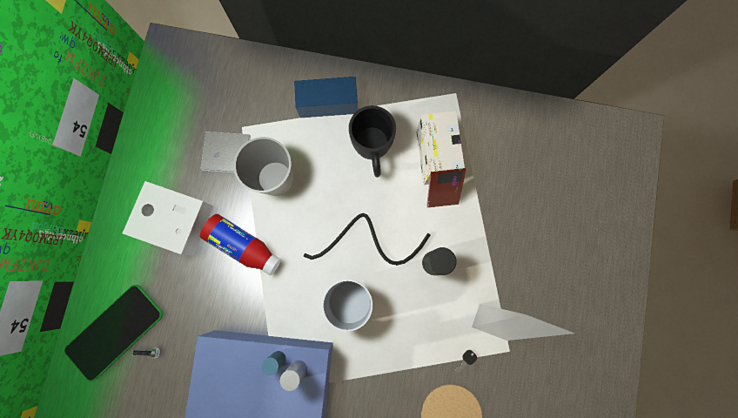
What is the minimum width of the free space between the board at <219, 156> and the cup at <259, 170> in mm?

19

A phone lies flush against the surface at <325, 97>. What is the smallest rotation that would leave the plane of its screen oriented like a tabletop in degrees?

0

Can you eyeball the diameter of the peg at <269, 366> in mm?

22

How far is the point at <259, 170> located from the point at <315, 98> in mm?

146

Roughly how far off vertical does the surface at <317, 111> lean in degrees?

0

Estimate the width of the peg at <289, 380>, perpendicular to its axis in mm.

24

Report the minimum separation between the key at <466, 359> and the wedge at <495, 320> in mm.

33

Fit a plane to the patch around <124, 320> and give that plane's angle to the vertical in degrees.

90

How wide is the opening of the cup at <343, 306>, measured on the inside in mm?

67

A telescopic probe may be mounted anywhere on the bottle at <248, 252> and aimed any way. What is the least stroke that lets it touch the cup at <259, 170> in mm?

63

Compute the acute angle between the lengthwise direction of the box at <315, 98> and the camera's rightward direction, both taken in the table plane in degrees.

4

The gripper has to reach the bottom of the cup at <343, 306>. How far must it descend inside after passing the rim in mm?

75

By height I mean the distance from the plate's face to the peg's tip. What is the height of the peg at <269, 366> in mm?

52

